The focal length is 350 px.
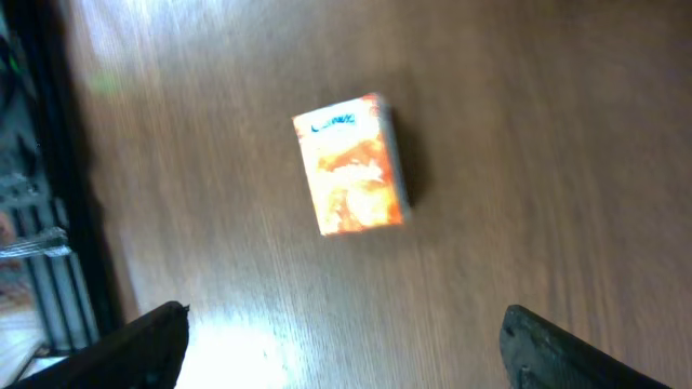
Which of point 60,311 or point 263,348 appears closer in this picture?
point 263,348

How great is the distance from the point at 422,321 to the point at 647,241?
0.136 meters

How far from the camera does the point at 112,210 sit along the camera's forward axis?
0.279 meters

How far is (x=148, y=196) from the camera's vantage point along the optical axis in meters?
0.270

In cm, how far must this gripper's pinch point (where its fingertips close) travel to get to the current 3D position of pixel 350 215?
11.0

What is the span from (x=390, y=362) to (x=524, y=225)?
126 mm

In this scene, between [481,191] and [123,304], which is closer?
[481,191]

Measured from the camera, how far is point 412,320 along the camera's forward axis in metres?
0.231

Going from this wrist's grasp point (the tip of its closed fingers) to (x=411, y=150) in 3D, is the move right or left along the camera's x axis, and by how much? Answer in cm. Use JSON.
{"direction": "right", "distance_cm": 4.3}

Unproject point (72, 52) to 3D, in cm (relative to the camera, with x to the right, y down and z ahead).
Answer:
(-21.1, -11.0, 27.1)

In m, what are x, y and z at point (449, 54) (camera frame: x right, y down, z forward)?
(0.063, -0.082, 0.207)

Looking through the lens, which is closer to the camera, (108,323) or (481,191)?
(481,191)

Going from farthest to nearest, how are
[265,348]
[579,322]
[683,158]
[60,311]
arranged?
[60,311], [265,348], [579,322], [683,158]

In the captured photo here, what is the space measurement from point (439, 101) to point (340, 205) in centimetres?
8.7

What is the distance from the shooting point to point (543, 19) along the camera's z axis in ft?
0.635

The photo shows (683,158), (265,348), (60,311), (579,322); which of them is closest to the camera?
(683,158)

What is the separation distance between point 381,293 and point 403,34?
0.165m

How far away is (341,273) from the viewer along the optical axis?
23.9 cm

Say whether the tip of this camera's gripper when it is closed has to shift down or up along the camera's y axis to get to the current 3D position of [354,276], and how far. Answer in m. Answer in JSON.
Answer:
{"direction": "down", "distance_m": 0.021}

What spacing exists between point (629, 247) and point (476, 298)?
89 mm

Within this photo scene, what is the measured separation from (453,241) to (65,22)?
332 mm

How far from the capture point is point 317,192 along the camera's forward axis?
205mm

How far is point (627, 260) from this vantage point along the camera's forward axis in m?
0.197

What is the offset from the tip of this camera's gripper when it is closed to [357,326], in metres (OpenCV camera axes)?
(0.010, 0.057, 0.146)

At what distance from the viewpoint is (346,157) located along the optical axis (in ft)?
0.647

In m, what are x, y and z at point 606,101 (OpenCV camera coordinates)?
(0.145, -0.051, 0.191)

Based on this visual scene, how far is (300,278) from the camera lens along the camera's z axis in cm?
24.7
